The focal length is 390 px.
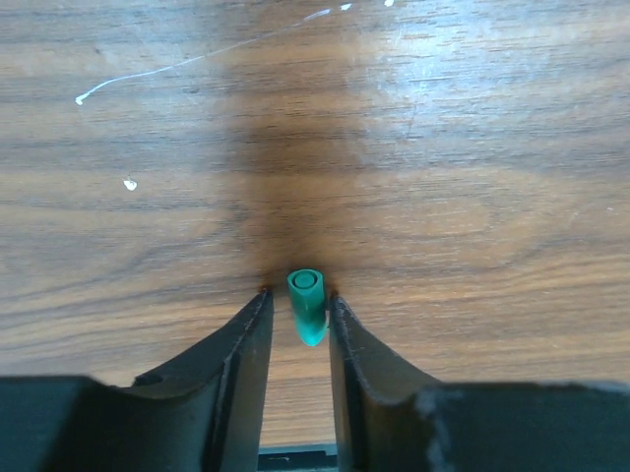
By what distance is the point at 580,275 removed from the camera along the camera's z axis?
146 millimetres

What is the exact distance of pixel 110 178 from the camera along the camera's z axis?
4.43 inches

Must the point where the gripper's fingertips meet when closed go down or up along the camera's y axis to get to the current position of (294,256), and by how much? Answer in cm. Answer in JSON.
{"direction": "up", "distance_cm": 1.8}

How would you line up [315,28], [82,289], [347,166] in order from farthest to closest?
[82,289], [347,166], [315,28]

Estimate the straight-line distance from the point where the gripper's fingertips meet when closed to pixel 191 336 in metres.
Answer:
0.052

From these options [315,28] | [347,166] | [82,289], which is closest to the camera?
[315,28]

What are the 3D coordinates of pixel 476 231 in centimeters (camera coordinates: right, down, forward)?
(5.3, -0.3, 13.0)

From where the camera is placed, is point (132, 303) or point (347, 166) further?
point (132, 303)

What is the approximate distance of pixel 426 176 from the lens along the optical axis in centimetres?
11.5

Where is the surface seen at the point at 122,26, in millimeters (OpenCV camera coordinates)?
(-46, -49, 87)

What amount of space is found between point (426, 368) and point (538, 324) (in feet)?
0.177

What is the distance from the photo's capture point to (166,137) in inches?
4.12

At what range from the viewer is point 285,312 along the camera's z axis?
15.4 centimetres

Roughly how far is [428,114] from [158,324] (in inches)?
5.08

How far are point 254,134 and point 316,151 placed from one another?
0.70 inches

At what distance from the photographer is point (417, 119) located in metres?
0.104

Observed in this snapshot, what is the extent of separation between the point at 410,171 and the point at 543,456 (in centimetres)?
9.2

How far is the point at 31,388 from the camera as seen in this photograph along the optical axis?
0.033m

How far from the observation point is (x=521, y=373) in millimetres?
191

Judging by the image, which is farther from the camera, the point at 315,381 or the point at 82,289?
the point at 315,381

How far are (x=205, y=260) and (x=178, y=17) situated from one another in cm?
7.6

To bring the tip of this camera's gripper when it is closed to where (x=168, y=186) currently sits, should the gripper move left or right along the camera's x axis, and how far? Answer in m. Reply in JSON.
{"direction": "left", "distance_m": 0.038}

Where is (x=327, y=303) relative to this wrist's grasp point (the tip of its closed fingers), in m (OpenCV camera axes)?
(0.011, 0.001, 0.002)

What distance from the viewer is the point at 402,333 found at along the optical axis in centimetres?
16.6

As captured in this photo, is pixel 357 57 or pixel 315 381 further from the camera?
pixel 315 381

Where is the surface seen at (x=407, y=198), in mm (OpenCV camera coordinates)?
(27, -13, 120)

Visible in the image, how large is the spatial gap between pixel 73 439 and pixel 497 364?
191 mm
